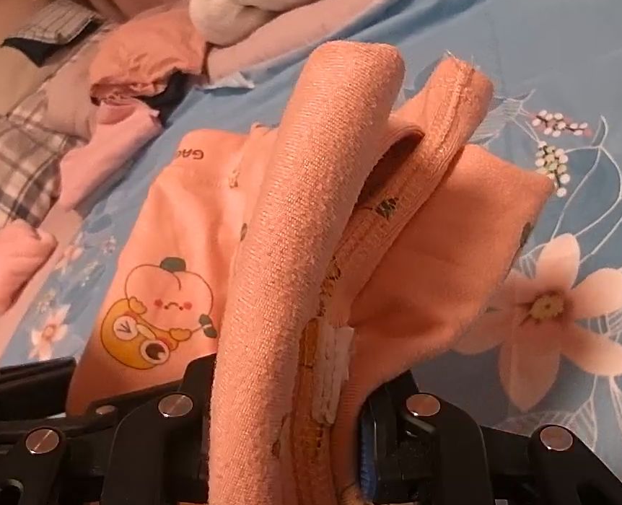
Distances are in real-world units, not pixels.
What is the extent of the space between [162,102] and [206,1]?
0.747ft

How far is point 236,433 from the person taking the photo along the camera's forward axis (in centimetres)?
6.9

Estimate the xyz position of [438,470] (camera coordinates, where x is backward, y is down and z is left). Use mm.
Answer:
(-68, 38, -22)

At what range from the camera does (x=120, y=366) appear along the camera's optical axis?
0.158 m

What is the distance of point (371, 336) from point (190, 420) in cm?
4.3

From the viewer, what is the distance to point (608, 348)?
18.7 cm

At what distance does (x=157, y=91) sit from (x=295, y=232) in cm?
84.8

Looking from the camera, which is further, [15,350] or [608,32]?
[15,350]

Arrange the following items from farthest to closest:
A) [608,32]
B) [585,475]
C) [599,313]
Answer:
[608,32] → [599,313] → [585,475]

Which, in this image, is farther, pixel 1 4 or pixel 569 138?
pixel 1 4

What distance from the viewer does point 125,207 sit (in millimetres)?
689

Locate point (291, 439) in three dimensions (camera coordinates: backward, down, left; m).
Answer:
(-0.079, 0.036, 0.004)

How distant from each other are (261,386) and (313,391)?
0.061 ft

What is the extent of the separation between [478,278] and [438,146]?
3.3cm

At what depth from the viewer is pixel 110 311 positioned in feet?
0.537

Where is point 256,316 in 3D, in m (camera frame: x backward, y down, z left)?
(-0.069, 0.010, 0.008)

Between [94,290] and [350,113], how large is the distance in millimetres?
569

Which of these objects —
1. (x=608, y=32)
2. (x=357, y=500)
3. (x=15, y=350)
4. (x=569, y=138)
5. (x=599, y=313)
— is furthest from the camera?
(x=15, y=350)

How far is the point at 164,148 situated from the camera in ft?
2.399

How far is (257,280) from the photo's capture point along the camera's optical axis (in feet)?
0.228

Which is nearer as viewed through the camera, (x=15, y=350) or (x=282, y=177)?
(x=282, y=177)

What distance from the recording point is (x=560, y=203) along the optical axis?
0.260 metres

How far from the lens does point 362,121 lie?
7.1 centimetres
